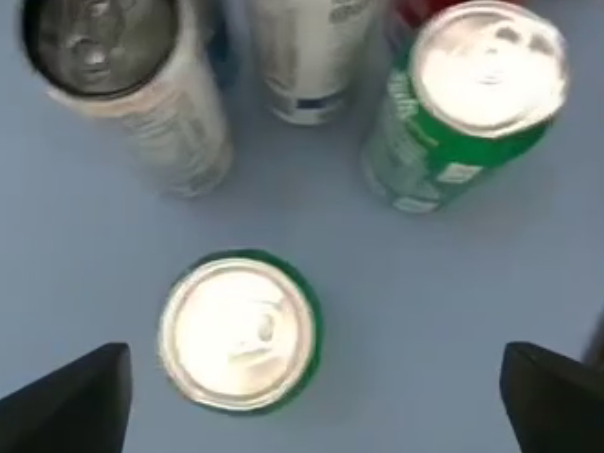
Left of the end effector or right of it, where's the lone green can? left
How far away along the pointing direction is the lone green can from the gripper fingertips? ~3.8 in
